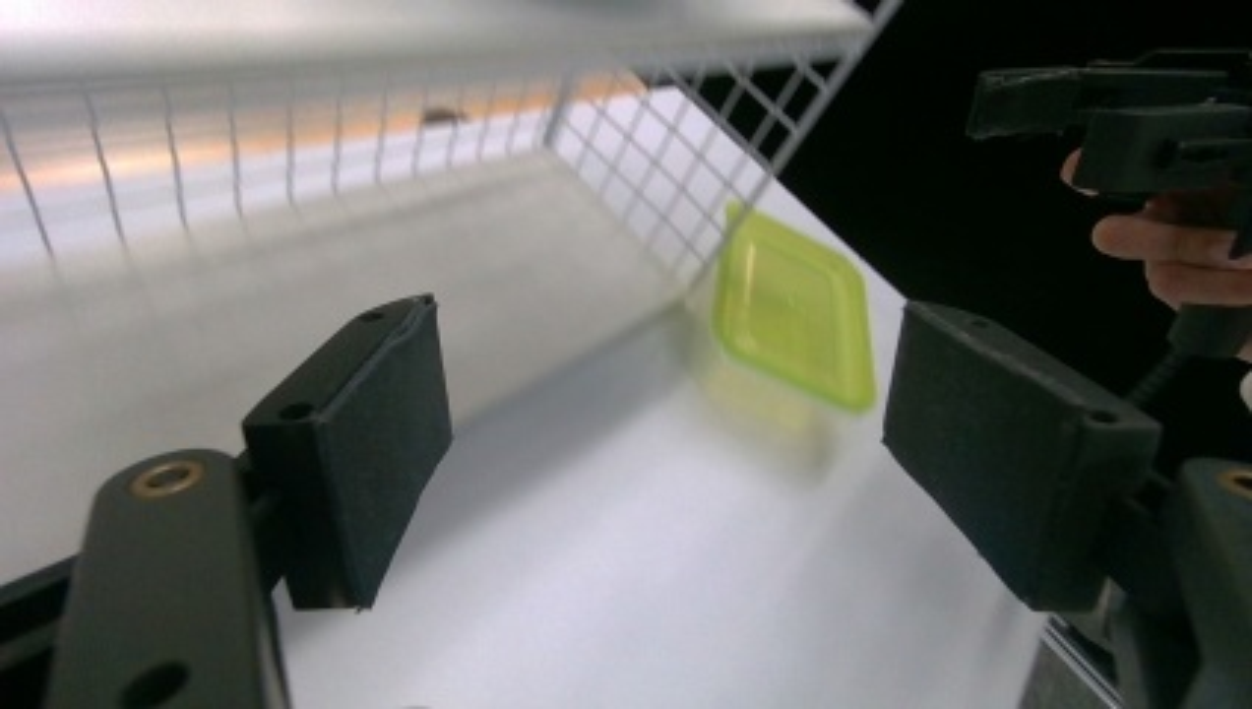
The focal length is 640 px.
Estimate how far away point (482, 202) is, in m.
0.396
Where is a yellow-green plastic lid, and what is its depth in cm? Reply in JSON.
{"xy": [789, 305], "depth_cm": 41.2}
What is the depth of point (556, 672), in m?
0.261
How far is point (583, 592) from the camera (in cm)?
28.7
